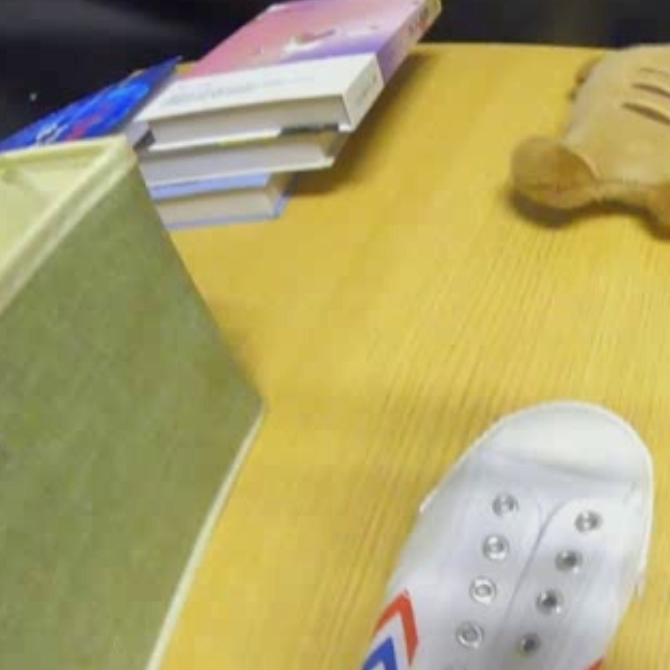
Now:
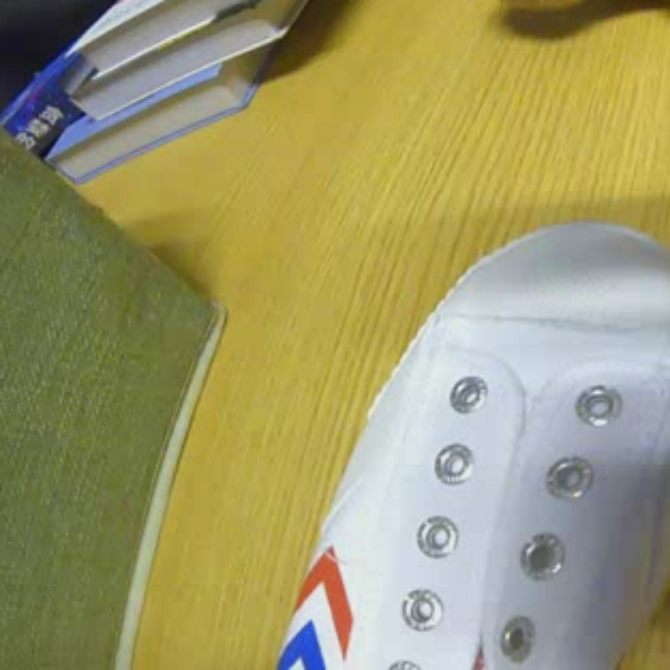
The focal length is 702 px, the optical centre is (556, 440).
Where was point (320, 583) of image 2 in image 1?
[396, 612]
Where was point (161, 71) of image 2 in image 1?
[212, 162]
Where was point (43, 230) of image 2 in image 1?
[175, 312]
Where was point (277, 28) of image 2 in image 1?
[326, 156]
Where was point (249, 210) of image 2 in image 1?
[284, 319]
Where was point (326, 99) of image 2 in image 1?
[355, 233]
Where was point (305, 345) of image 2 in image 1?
[340, 444]
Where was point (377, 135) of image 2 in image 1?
[400, 281]
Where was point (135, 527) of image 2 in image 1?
[181, 564]
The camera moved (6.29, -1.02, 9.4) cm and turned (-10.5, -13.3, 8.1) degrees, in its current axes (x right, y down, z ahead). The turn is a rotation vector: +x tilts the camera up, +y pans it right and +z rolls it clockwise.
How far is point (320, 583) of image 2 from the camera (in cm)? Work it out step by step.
Match in image 1: (396, 612)
Lens distortion: too large to triangulate
Estimated depth ≈ 14.7 cm
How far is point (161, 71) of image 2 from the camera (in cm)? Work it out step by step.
Match in image 1: (212, 162)
Lens distortion: too large to triangulate
Estimated depth ≈ 30.5 cm
